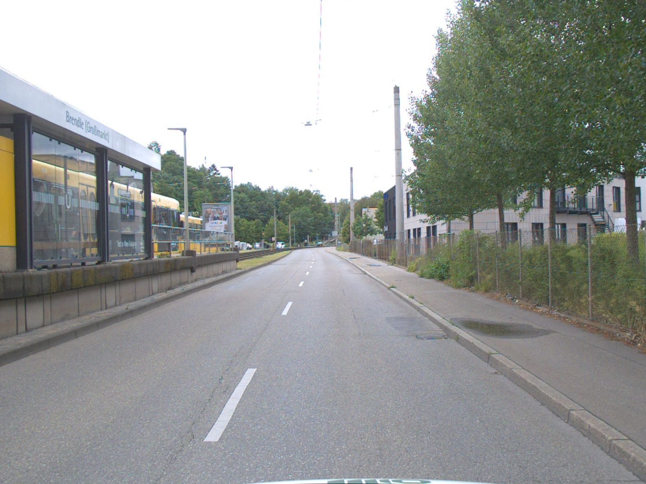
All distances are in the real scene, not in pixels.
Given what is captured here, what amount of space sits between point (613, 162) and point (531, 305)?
3.34m

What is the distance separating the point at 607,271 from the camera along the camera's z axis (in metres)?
10.6

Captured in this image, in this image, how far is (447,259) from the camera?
77.7 ft

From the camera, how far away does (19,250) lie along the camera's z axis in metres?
10.2

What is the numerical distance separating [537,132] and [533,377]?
7.88 meters

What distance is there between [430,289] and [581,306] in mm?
8000

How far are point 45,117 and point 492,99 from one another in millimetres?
9157

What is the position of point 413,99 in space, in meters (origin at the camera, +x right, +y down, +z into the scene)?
(3.98, -5.98, 28.52)

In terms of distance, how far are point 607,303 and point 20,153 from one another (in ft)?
31.7

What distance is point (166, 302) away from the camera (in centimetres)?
1612

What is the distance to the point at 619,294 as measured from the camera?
407 inches

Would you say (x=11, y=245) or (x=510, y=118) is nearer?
(x=11, y=245)

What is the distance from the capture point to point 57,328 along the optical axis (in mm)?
10555

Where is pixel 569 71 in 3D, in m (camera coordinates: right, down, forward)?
(4.00, -2.63, 10.42)

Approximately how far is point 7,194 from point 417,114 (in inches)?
811

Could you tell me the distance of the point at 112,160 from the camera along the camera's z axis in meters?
14.4

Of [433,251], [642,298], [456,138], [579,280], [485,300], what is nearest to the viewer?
[642,298]

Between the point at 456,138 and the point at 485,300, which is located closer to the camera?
the point at 485,300

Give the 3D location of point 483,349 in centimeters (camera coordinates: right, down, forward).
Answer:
(222, 142, 893)

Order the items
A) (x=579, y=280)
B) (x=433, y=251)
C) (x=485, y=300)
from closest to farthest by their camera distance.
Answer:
(x=579, y=280), (x=485, y=300), (x=433, y=251)

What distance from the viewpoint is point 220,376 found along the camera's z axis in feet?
24.1

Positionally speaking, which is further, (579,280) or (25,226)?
(579,280)

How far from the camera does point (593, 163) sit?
472 inches
